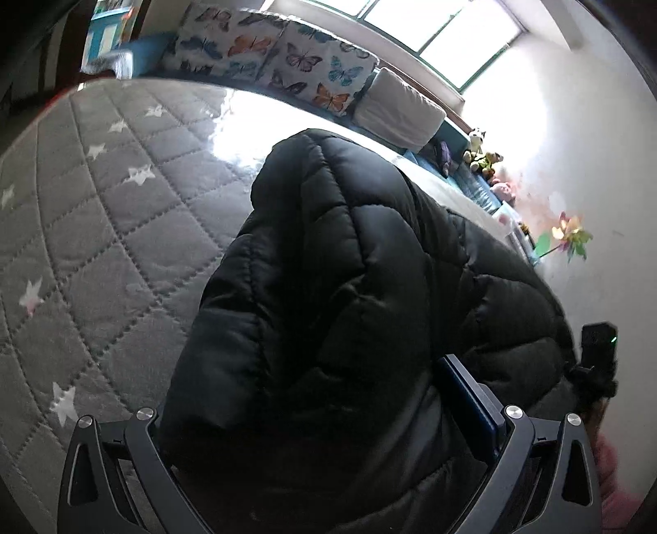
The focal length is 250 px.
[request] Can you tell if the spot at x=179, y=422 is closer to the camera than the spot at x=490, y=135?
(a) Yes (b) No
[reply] a
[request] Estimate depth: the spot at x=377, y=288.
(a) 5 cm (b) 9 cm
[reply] b
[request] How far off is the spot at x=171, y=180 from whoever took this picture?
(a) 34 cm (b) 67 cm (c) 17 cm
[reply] c
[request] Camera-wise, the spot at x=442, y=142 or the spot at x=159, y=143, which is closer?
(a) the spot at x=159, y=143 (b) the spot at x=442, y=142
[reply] a
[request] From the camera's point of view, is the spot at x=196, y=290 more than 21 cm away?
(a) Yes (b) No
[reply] b
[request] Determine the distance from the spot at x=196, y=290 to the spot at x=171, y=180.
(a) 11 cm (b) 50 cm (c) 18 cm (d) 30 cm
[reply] a
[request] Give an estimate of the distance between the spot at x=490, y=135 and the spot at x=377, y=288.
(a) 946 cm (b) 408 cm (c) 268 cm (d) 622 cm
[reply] c
